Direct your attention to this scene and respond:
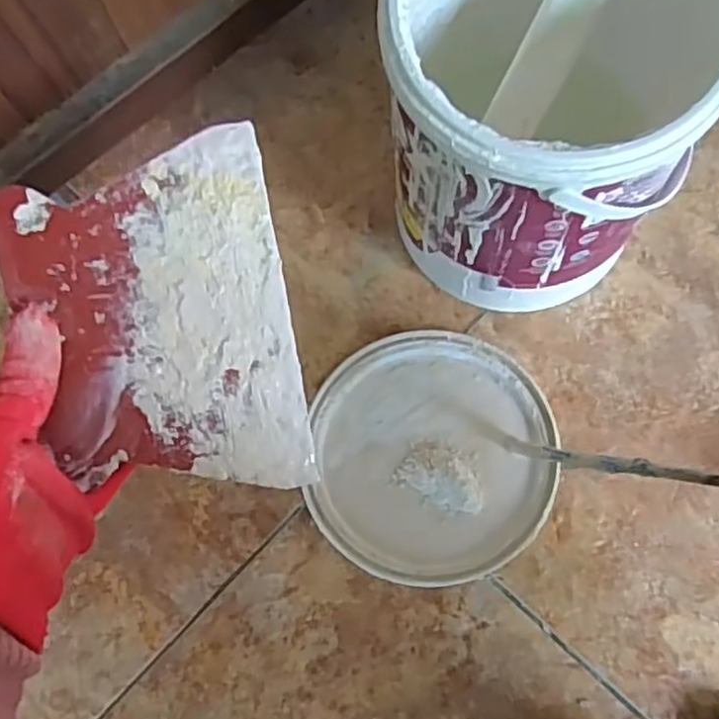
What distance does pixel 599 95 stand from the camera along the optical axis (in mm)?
461

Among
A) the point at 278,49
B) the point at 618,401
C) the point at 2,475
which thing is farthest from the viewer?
the point at 278,49

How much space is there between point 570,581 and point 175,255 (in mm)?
331

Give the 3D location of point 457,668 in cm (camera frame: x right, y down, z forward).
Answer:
(6.7, 21.3, 45.8)

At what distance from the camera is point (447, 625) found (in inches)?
18.35

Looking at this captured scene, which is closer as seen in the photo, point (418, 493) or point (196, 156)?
point (196, 156)

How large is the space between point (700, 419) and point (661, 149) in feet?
0.74

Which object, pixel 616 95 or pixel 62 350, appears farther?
pixel 616 95

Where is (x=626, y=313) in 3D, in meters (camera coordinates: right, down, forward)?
(0.195, -0.030, 0.523)

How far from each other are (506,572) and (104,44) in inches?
16.54

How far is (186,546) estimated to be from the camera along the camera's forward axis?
497 mm

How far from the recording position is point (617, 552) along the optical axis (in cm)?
47.4

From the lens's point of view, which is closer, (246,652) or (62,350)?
(62,350)

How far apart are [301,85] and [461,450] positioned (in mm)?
319

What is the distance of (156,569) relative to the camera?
493 millimetres

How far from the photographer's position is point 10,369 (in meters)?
0.32

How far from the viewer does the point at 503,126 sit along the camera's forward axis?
47.6 centimetres

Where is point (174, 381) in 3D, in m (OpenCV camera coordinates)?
(-0.088, 0.013, 0.341)

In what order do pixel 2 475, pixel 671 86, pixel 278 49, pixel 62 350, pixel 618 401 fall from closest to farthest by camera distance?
pixel 2 475, pixel 62 350, pixel 671 86, pixel 618 401, pixel 278 49

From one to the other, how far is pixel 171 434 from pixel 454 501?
217mm

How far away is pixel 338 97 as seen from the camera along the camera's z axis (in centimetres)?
59.3

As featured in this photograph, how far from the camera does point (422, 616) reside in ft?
1.54

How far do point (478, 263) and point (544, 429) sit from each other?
12.4cm
